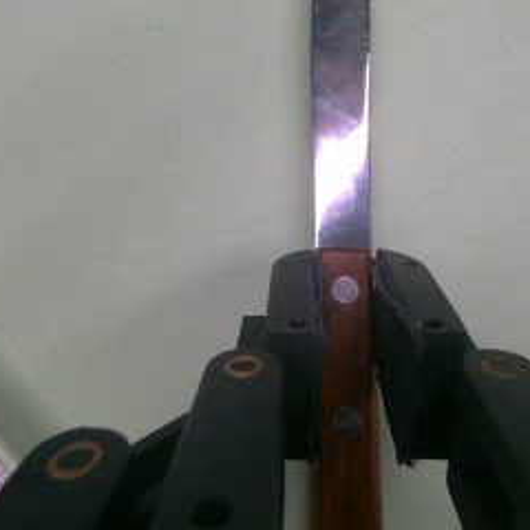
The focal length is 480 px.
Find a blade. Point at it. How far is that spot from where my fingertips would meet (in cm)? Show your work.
Where the fingertips would meet: pixel (337, 297), depth ≈ 11.4 cm
Blade: pixel (341, 142), depth ≈ 10.4 cm
Ahead = object depth - fingertip depth = 10.4 - 11.4 = -1.0 cm
Right of the fingertips ≈ 0.0 cm
Down from the fingertips ≈ -3.4 cm
Total distance = sqrt(ahead^2 + right^2 + down^2) = sqrt((-1.0)^2 + 0.0^2 + (-3.4)^2) = 3.5 cm
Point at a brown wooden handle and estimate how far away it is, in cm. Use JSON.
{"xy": [343, 374], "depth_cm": 9.1}
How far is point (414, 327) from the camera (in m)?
0.07
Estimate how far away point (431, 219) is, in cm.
12.4
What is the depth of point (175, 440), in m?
0.07
